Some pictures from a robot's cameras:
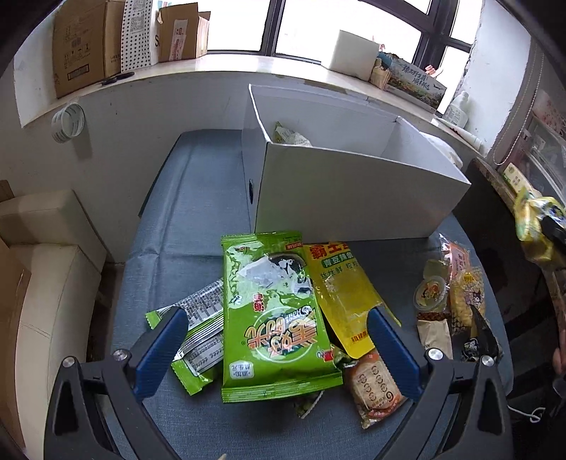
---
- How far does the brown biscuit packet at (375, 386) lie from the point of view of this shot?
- 14.4 centimetres
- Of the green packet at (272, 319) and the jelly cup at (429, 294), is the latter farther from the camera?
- yes
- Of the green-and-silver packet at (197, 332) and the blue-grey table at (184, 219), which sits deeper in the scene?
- the blue-grey table
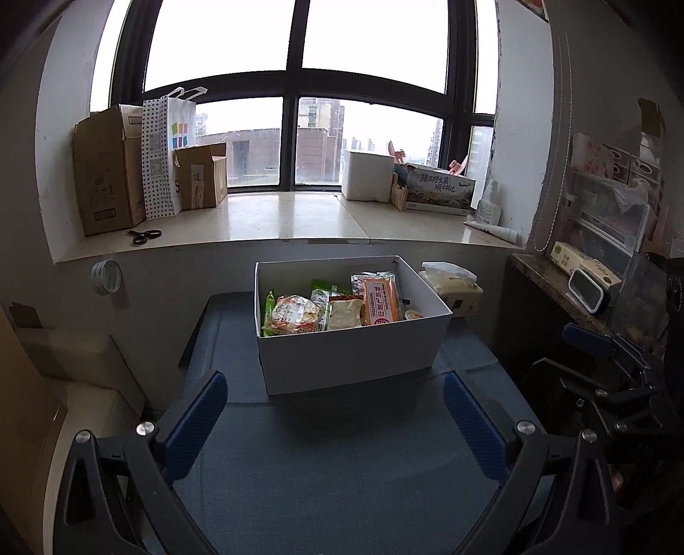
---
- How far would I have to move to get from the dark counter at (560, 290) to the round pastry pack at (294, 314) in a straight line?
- 66.2 centimetres
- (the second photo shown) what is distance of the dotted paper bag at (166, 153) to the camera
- 57.6 centimetres
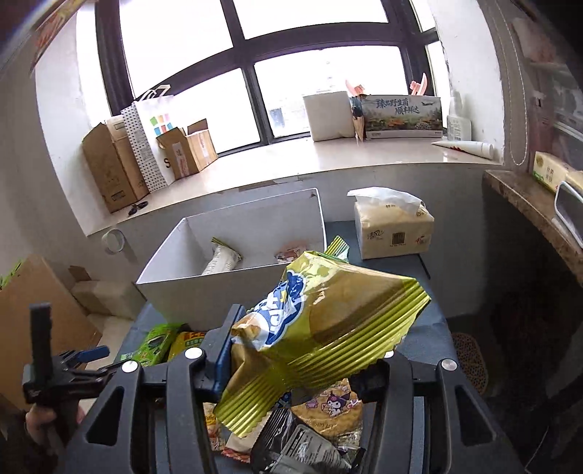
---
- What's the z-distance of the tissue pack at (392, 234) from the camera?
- 35.0 centimetres
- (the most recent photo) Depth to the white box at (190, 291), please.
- 28.2 centimetres
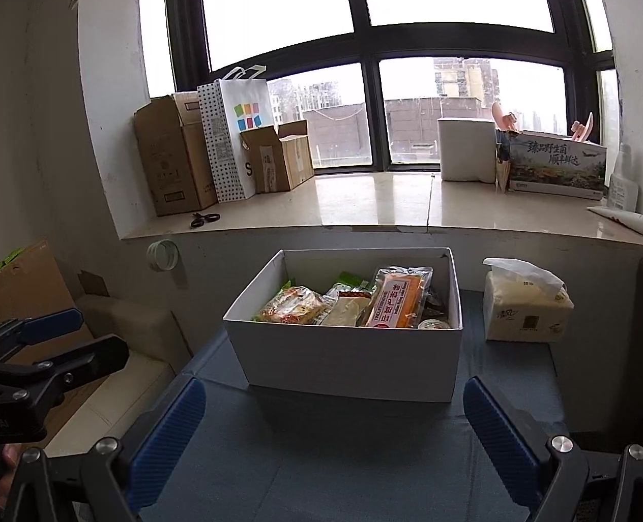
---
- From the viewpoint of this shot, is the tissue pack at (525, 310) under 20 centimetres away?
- no
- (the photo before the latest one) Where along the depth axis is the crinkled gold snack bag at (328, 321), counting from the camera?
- 7.4 centimetres
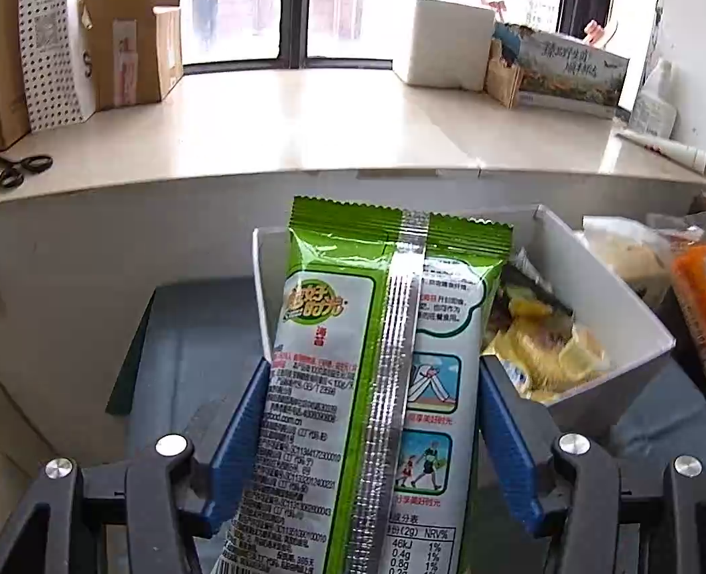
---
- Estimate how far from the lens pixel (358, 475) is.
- 9.2 centimetres
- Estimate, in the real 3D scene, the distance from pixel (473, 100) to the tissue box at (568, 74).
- 22.6 centimetres
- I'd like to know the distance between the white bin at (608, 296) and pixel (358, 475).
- 31.6 centimetres
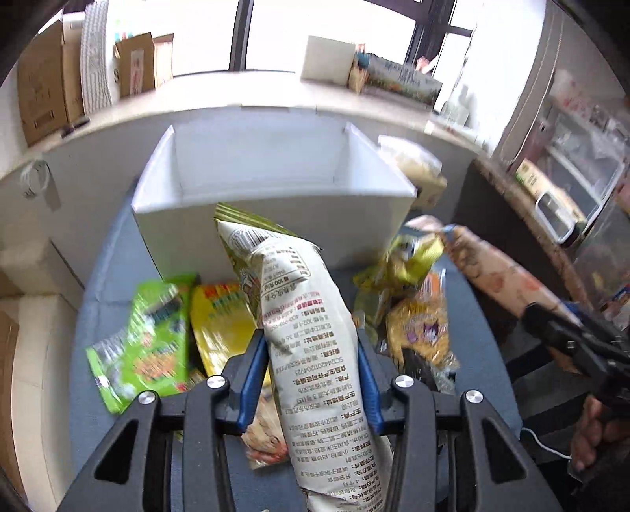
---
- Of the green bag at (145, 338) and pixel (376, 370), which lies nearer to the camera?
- pixel (376, 370)
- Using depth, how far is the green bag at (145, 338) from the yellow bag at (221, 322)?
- 7.7 centimetres
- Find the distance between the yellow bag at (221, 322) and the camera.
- 21.5 centimetres
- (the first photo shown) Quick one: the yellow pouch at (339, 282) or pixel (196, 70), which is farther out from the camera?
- pixel (196, 70)
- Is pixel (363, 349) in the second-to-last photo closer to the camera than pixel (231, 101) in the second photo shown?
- yes
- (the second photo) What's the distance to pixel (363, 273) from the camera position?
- 48.9 centimetres
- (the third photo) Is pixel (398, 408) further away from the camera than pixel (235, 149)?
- no
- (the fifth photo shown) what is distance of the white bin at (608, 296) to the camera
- 31.3 centimetres
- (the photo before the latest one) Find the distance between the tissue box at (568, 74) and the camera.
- 66.3 centimetres
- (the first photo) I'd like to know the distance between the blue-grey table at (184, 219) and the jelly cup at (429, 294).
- 30.0 centimetres
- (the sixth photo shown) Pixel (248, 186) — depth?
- 38.5 centimetres
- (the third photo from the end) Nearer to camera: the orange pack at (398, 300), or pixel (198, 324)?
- the orange pack at (398, 300)
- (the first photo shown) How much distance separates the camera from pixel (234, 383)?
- 11.9 centimetres
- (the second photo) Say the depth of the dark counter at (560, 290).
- 50.7 centimetres
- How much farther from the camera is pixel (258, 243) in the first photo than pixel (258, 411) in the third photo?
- 12.8 centimetres
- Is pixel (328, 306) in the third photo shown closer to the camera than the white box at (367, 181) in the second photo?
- yes
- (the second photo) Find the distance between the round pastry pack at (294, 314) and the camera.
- 39.6 centimetres
